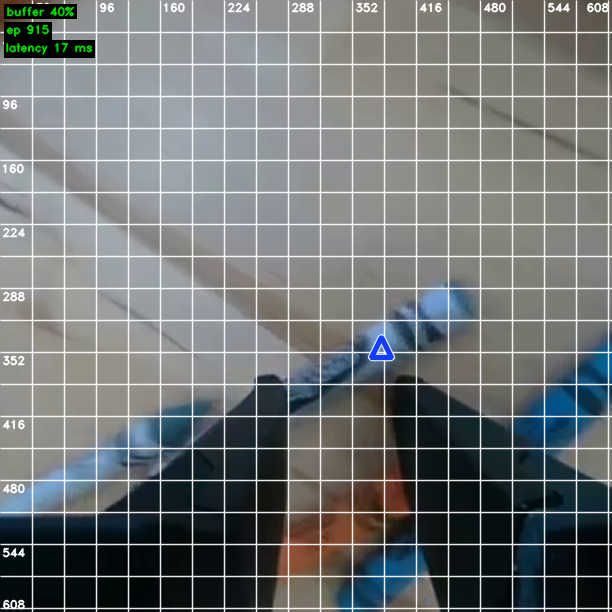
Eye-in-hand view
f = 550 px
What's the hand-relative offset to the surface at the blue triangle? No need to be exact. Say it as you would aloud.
Right by one centimetre, up by one centimetre, forward by zero centimetres
